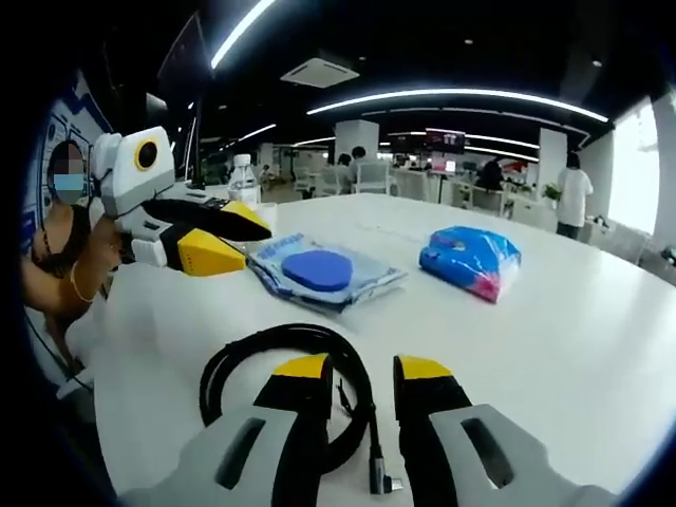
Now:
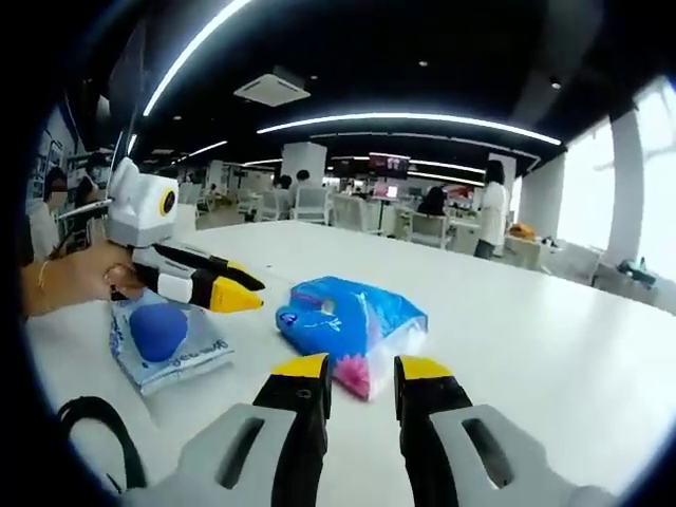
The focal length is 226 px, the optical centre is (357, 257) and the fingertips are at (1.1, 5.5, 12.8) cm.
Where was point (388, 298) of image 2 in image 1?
[500, 240]
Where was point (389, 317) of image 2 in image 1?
[502, 252]
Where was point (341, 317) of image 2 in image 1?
[472, 253]
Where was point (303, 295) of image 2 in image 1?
[441, 238]
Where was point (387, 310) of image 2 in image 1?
[500, 247]
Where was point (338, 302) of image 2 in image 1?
[467, 243]
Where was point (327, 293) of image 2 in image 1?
[459, 237]
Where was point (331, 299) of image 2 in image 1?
[462, 241]
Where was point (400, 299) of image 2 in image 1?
[506, 241]
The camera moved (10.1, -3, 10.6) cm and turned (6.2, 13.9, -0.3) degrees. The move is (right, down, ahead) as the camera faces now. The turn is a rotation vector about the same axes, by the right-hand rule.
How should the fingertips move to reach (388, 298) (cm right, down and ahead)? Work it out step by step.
Same point in image 1: (500, 240)
Lens distortion: too large to triangulate
Depth by eye ~ 20.5 cm
Right of the camera = (x - centre x) * depth / focal length = (388 - 357) * 20.5 / 226 = 2.8 cm
Down from the camera = (y - centre y) * depth / focal length = (298 - 257) * 20.5 / 226 = 3.7 cm
Offset = (right, down, depth) - fingertips = (2.8, 3.7, 20.5) - (1.1, 5.5, 12.8) = (1.7, -1.8, 7.7) cm
Between the fingers? no
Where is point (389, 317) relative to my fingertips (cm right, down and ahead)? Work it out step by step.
Same point in image 1: (502, 252)
Lens distortion: too large to triangulate
Depth by eye ~ 19.0 cm
Right of the camera ~ 2.7 cm
Down from the camera ~ 5.2 cm
Offset = (right, down, depth) - fingertips = (2.7, 5.2, 19.0) - (1.1, 5.5, 12.8) = (1.6, -0.3, 6.2) cm
Between the fingers? no
